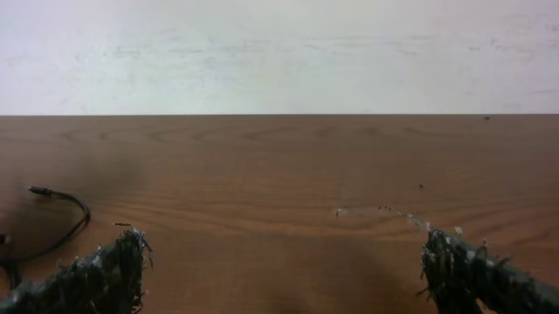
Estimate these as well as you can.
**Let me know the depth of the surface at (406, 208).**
34.1 cm.

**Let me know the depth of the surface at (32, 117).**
66.6 cm.

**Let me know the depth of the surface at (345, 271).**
27.1 cm.

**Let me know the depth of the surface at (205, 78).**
57.8 cm.

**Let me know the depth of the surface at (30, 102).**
66.6 cm.

